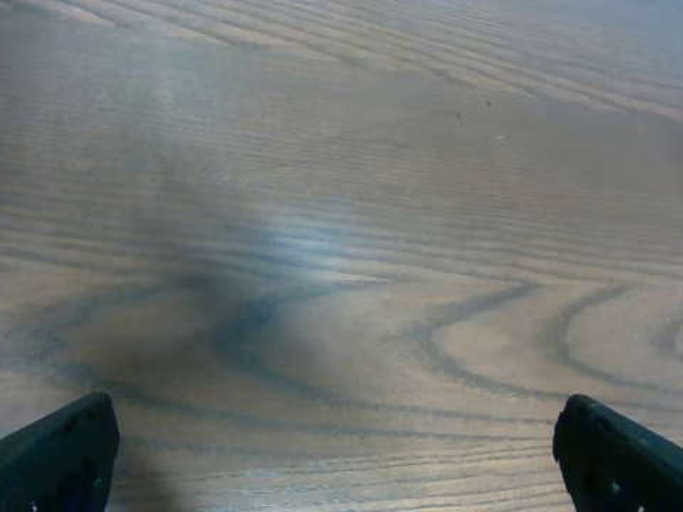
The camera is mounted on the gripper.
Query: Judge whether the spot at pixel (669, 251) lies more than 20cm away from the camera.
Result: yep
